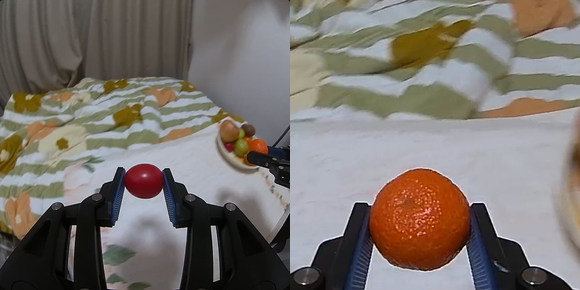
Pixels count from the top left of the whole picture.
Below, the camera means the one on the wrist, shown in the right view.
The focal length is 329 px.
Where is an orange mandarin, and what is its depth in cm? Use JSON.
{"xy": [419, 220], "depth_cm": 10.2}
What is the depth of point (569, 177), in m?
0.290
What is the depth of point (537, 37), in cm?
78.8
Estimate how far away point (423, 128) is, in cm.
38.3
